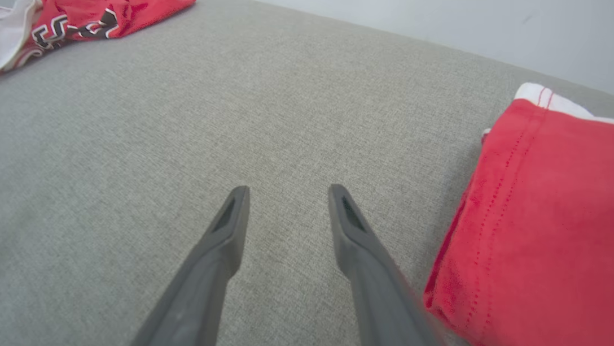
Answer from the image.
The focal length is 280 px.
The z-distance from the camera to the surface at (57, 44) is 13 in.
In this image, the depth of the surface at (197, 170) is roughly 7 in.
The picture puts the surface at (223, 188) at a depth of 7 in.
The scene depth at the surface at (21, 113) is 10 in.
